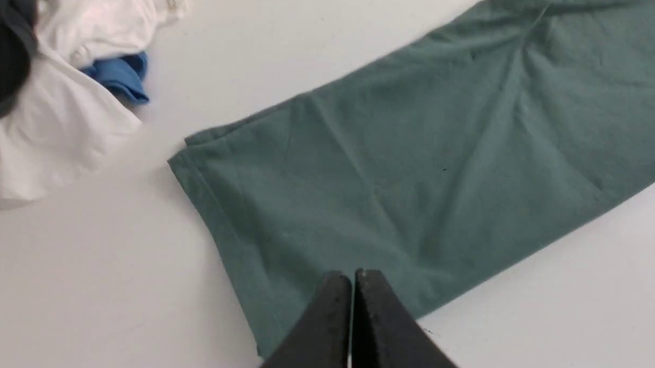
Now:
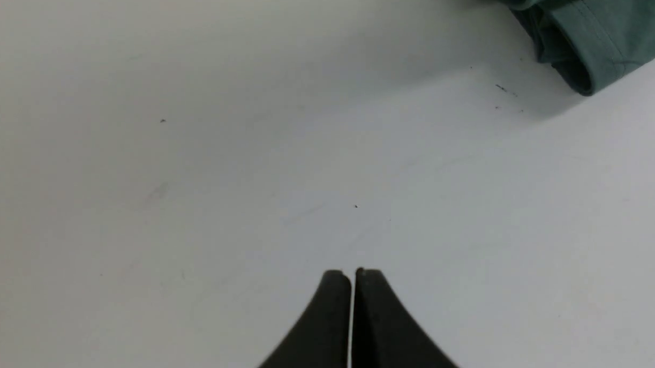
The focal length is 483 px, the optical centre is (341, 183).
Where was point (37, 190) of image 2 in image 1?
out of view
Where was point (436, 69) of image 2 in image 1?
hidden
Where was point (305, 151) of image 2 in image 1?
out of view
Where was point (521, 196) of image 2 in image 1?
out of view
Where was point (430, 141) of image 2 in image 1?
out of view
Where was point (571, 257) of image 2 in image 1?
out of view
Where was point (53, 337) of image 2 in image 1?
out of view
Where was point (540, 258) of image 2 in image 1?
out of view
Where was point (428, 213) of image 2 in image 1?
out of view
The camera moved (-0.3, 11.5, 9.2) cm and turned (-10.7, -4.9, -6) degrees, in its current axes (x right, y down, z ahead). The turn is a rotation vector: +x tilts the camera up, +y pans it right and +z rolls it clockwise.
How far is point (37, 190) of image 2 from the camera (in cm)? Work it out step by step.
In image 1: out of view, so can't triangulate
Estimated depth ≈ 33.3 cm
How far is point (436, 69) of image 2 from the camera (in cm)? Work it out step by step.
In image 1: hidden, so can't triangulate
Estimated depth ≈ 31.3 cm
